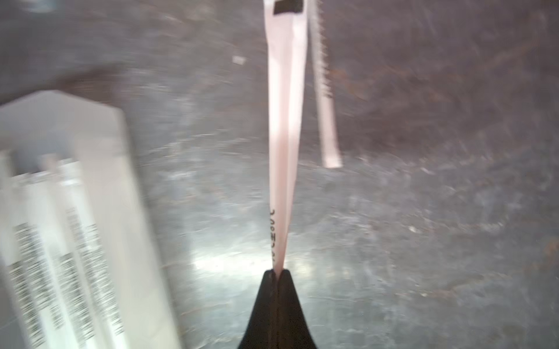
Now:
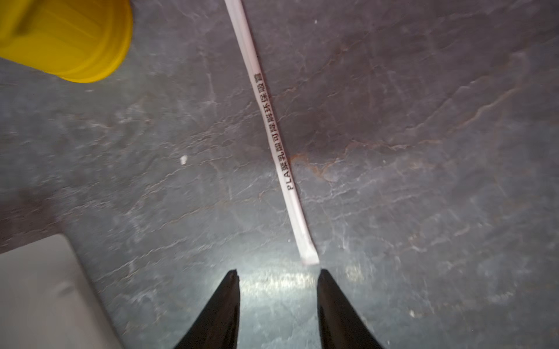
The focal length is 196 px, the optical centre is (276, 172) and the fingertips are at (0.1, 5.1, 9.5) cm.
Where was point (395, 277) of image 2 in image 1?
[403, 193]
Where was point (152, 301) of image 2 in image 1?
[187, 181]
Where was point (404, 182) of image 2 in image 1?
[424, 110]
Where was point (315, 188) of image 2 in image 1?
[347, 102]
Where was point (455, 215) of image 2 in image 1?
[463, 145]
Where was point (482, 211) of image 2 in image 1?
[487, 146]
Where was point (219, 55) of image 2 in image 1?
out of view
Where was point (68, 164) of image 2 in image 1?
[139, 48]
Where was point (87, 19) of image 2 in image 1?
out of view
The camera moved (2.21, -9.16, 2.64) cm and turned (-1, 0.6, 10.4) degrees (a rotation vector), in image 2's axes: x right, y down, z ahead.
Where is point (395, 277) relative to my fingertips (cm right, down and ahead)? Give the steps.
Same point in image 1: (403, 193)
Lens distortion: small
Corrected for the turn = (403, 193) rotated by (1, -0.6, -10.4) degrees = (401, 167)
Shift in y = 167 − 277 = -110 px
Pixels from centre = 167 − 172 = -5 px
Depth = (focal length × move down − pixels from centre × move ahead) ÷ shift = (196 × (-9.16) − (-5) × 2.64) ÷ (-110) = (-1795.36 − (-13.2)) ÷ (-110) = -1782.16 ÷ (-110) = 16.2 cm
Right of the camera ≈ 9.8 cm
Down from the camera ≈ 8.1 cm
Offset = (right, down, depth) − fingertips = (9.8, 8.1, 16.2) − (0.1, 5.1, 9.5) = (9.7, 3.0, 6.7) cm
Between the fingers? no
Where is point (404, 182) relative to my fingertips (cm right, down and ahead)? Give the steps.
Same point in image 1: (424, 110)
Lens distortion: small
Corrected for the turn = (424, 110) rotated by (1, -0.6, -10.4) degrees = (408, 81)
Shift in y = 81 − 182 = -101 px
Pixels from centre = 81 − 172 = -91 px
Depth = (focal length × move down − pixels from centre × move ahead) ÷ shift = (196 × (-9.16) − (-91) × 2.64) ÷ (-101) = (-1795.36 − (-240.24)) ÷ (-101) = -1555.12 ÷ (-101) = 15.4 cm
Right of the camera = (x − centre x) × depth ÷ focal length = (404 − 276) × 15.4 ÷ 196 = 10.1 cm
Down from the camera = (y − centre y) × depth ÷ focal length = (182 − 172) × 15.4 ÷ 196 = 0.8 cm
Offset = (right, down, depth) − fingertips = (10.1, 0.8, 15.4) − (0.1, 5.1, 9.5) = (10.0, -4.3, 5.9) cm
Between the fingers? no
